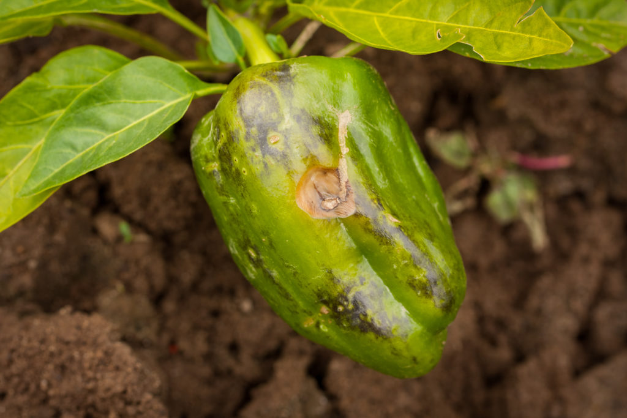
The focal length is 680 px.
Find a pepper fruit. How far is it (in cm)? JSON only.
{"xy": [332, 209], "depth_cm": 18.2}
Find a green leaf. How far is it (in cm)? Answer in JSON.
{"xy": [112, 120], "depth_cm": 18.7}
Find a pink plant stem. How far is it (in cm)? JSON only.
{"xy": [542, 161], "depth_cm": 30.8}
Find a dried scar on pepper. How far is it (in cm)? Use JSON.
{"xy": [329, 183], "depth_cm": 18.1}
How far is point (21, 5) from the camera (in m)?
0.18
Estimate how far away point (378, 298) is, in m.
0.19
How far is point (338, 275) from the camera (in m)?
0.19
